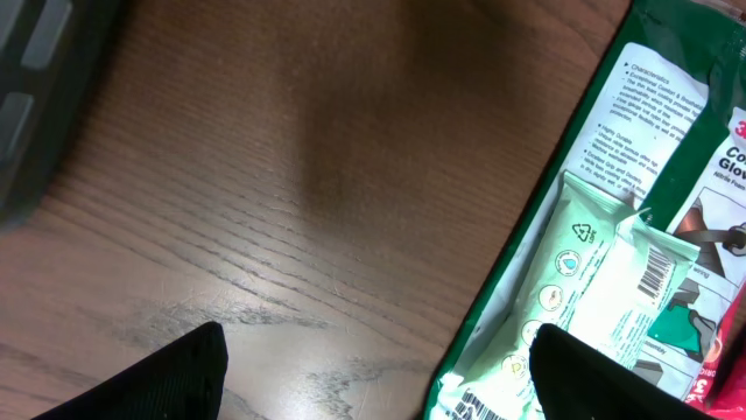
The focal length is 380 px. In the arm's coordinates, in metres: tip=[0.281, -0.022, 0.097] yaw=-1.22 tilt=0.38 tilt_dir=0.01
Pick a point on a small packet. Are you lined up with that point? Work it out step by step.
Small packet: pixel (610, 264)
Spot straight below the gripper: (347, 253)
Error right in the picture ~ 0.129 m
Error up in the picture ~ 0.000 m
Picture right, in the arm's axes = (cos(yaw), sin(yaw)) = (cos(-1.22), sin(-1.22)) = (0.344, -0.939)
Picture up, in the arm's axes = (-sin(yaw), cos(yaw)) = (0.939, 0.344)
Move = error right * picture right + error up * picture up = 0.129 * (0.344, -0.939) + 0.000 * (0.939, 0.344) = (0.044, -0.121) m
Goal = tip + move = (0.281, -0.022) + (0.044, -0.121) = (0.325, -0.143) m
Length of the move = sqrt(0.044**2 + (-0.121)**2) = 0.129 m
Lined up (within 0.02 m)? 0.129 >= 0.02, so no
